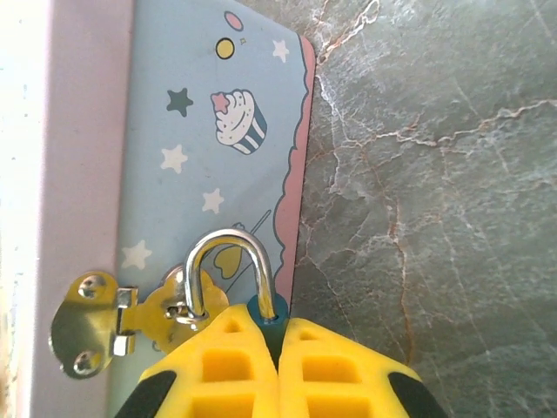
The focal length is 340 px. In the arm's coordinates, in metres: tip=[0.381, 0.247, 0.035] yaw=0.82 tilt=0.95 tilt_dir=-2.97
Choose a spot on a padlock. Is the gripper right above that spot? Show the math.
Padlock: pixel (262, 268)
Spot straight below the gripper: (327, 322)
Gap right in the image ≈ 0.003 m
Gap up in the image ≈ 0.019 m
Image right, in the arm's axes = (cos(yaw), sin(yaw)) = (cos(0.82), sin(0.82)) = (0.682, 0.731)
Image up, in the arm's axes = (-sin(yaw), cos(yaw)) = (-0.731, 0.682)
Move = gap right * image right + gap up * image up = 0.003 * (0.682, 0.731) + 0.019 * (-0.731, 0.682) = (-0.012, 0.015) m
Goal = tip + move = (0.381, 0.247) + (-0.012, 0.015) = (0.369, 0.262) m
Length of the move = sqrt((-0.012)^2 + 0.015^2) = 0.019 m
Lined up (within 0.02 m)? 0.019 < 0.02, so yes
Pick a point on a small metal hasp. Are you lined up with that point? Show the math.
Small metal hasp: pixel (86, 324)
Spot straight below the gripper: (327, 322)
Gap right in the image ≈ -0.012 m
Gap up in the image ≈ 0.009 m
Image right, in the arm's axes = (cos(yaw), sin(yaw)) = (cos(0.82), sin(0.82)) = (0.682, 0.731)
Image up, in the arm's axes = (-sin(yaw), cos(yaw)) = (-0.731, 0.682)
Move = gap right * image right + gap up * image up = -0.012 * (0.682, 0.731) + 0.009 * (-0.731, 0.682) = (-0.015, -0.003) m
Goal = tip + move = (0.381, 0.247) + (-0.015, -0.003) = (0.366, 0.244) m
Length of the move = sqrt((-0.015)^2 + (-0.003)^2) = 0.015 m
Lined up (within 0.02 m)? 0.015 < 0.02, so yes
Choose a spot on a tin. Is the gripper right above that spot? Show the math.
Tin: pixel (204, 165)
Spot straight below the gripper: (327, 322)
Gap right in the image ≈ -0.007 m
Gap up in the image ≈ 0.046 m
Image right, in the arm's axes = (cos(yaw), sin(yaw)) = (cos(0.82), sin(0.82)) = (0.682, 0.731)
Image up, in the arm's axes = (-sin(yaw), cos(yaw)) = (-0.731, 0.682)
Move = gap right * image right + gap up * image up = -0.007 * (0.682, 0.731) + 0.046 * (-0.731, 0.682) = (-0.038, 0.026) m
Goal = tip + move = (0.381, 0.247) + (-0.038, 0.026) = (0.343, 0.273) m
Length of the move = sqrt((-0.038)^2 + 0.026^2) = 0.046 m
Lined up (within 0.02 m)? 0.046 >= 0.02, so no
